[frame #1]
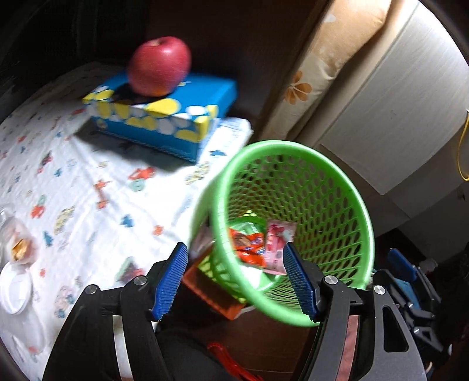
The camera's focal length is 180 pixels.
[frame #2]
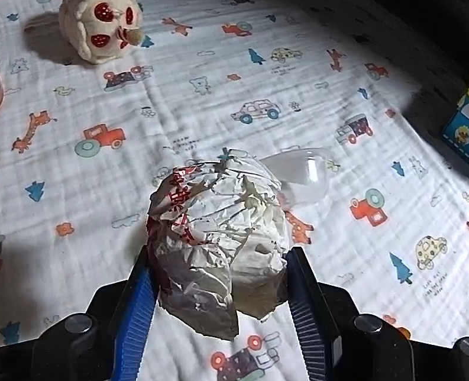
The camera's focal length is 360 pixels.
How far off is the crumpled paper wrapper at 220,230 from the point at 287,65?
roughly 34.4cm
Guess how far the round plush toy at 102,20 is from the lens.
Around 30.0cm.
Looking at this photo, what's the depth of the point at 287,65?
The camera is 41.1cm from the point at 287,65.
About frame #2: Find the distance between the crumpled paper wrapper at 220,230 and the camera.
Roughly 11.4cm.
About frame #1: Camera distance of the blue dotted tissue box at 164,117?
About 19.0cm from the camera.
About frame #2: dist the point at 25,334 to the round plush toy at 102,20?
Around 27.6cm, point to point.
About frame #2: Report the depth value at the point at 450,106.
Approximately 44.8cm.
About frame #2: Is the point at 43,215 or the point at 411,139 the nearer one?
Closer: the point at 43,215
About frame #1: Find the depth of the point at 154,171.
The point at 154,171 sits about 23.9cm away.
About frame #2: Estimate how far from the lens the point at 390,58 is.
About 48.8cm.
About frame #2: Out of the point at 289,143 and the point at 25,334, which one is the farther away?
The point at 289,143.
